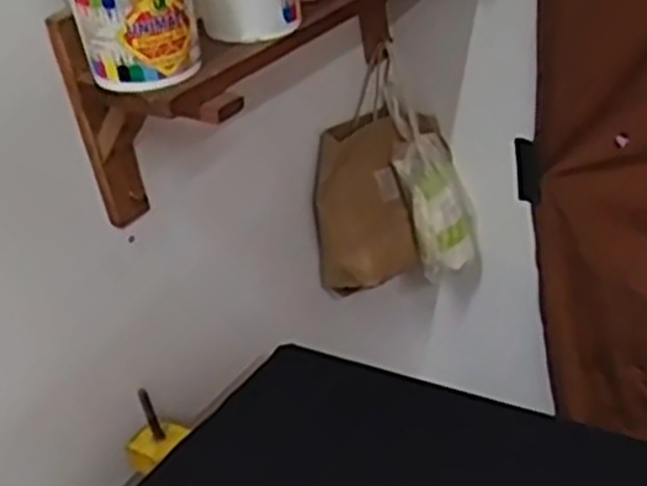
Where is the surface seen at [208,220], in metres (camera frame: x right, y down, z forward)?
(-0.156, -0.031, 1.241)

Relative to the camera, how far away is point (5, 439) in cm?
111.5

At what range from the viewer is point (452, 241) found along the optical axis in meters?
1.478

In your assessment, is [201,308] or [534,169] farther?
[534,169]

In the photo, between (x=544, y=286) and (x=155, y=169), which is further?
(x=544, y=286)

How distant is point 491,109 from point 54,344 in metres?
0.730

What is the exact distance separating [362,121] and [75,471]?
2.127ft

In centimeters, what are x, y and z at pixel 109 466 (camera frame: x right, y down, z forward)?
(-27.7, 29.0, 117.6)

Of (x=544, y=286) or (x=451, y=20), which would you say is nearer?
(x=451, y=20)

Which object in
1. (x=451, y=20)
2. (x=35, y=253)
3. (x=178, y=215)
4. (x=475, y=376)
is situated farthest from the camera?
(x=475, y=376)

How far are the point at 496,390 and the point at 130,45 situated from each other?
2.987ft

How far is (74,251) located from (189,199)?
0.182 m

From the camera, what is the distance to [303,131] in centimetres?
133.4

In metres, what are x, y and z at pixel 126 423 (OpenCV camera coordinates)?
(-0.255, 0.235, 1.177)

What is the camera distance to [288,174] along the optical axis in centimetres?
134.2

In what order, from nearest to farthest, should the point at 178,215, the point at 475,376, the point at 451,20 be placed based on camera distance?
the point at 178,215 < the point at 451,20 < the point at 475,376

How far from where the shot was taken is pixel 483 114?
1.403 meters

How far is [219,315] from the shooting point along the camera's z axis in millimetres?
1255

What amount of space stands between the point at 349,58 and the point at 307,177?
194 mm

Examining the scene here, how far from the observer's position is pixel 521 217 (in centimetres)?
146.9

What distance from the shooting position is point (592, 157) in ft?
4.231

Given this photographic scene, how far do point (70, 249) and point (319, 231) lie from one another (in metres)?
0.435

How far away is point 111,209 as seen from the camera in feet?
3.522
